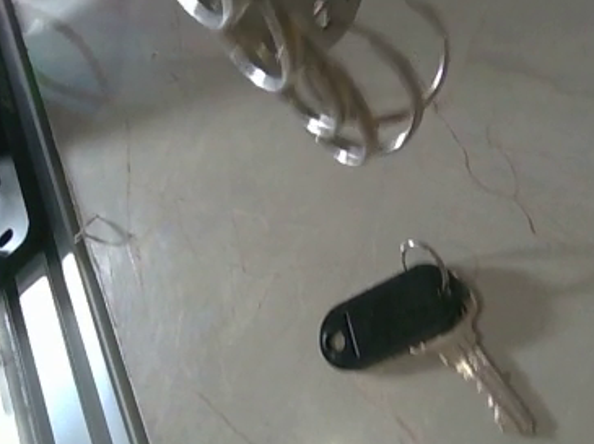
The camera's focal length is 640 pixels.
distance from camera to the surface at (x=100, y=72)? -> 29.9 centimetres
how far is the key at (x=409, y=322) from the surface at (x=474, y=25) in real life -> 9.5 centimetres
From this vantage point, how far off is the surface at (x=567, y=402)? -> 15.8 centimetres
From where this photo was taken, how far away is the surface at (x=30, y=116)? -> 32.1 centimetres
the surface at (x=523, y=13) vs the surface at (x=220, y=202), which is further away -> the surface at (x=220, y=202)
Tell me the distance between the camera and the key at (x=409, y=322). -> 18.2 centimetres
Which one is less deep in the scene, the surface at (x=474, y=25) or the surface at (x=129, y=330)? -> the surface at (x=474, y=25)
